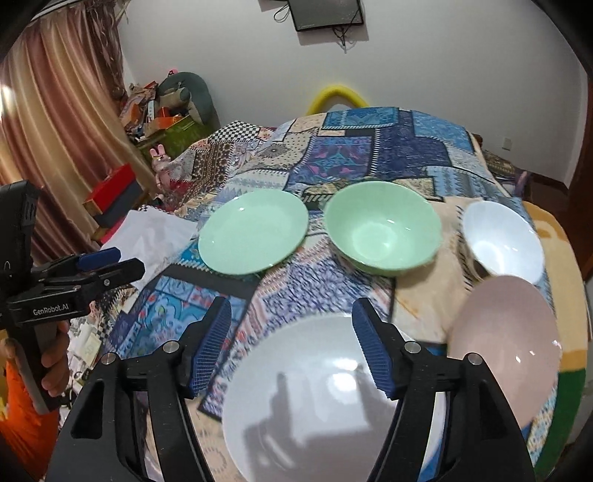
- When you look at this photo, can you tell me which of the two, the green plate near x=254, y=231 or the point at x=388, y=419, is positioned farther away from the camera that took it? Answer in a sentence.
- The green plate near x=254, y=231 sits farther back.
- The green bowl near x=383, y=228: more than 600 mm from the lens or not?
- Nope.
- Find the distance between the point at x=406, y=357 and the camera. (Unit: mm) A rough figure will do. Answer in a sentence.
- The point at x=406, y=357 sits about 68 mm away.
- Tell me how far into the scene the white plate near x=326, y=400 sits, measured from the camera. (Unit: mm) A rough figure will do. Answer in a sentence.
- It's 179 mm away.
- what depth is the point at x=212, y=62 at
(Unit: mm) A rough figure will do. Tell me briefly.
- About 1176 mm.
